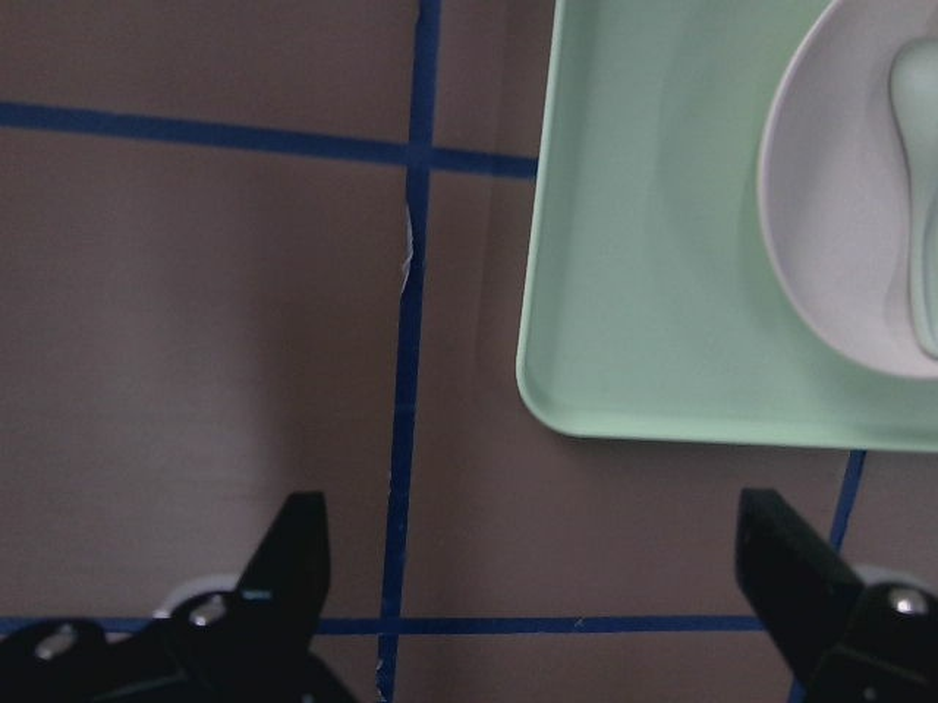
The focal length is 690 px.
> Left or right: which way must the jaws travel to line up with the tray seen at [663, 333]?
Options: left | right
right
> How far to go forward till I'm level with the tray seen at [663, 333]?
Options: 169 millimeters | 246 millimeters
169 millimeters
